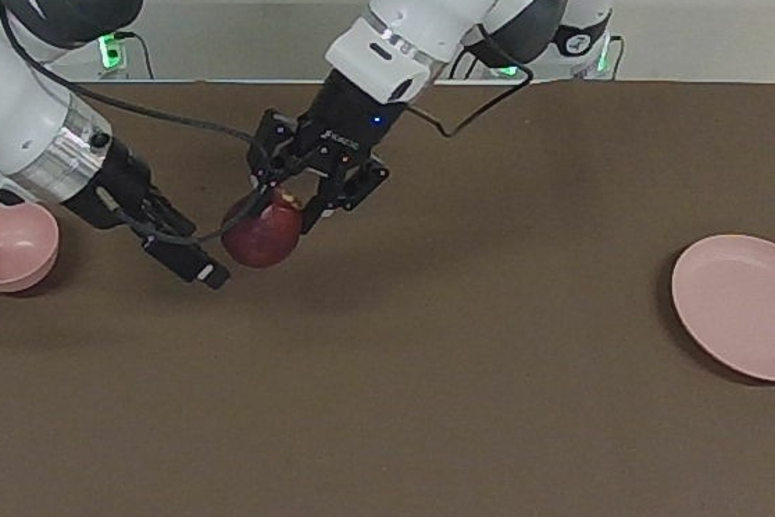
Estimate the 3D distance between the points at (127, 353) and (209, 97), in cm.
42.0
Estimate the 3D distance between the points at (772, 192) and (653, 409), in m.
0.394
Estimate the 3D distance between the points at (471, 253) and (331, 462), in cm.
33.1
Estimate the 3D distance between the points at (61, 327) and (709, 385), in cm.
74.4
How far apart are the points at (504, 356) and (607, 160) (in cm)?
34.5
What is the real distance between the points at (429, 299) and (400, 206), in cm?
14.4
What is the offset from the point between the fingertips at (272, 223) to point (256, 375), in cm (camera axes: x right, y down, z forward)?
-2.2, 17.1, 12.5
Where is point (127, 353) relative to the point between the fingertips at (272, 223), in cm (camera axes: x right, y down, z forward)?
-17.1, 14.7, 13.9
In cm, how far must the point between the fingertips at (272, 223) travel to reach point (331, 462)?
26.7
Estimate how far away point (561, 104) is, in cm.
121.5
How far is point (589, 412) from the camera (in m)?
0.944
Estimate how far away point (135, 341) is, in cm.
99.0
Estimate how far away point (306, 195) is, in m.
1.122
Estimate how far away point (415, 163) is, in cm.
116.1
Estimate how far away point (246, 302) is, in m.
1.022
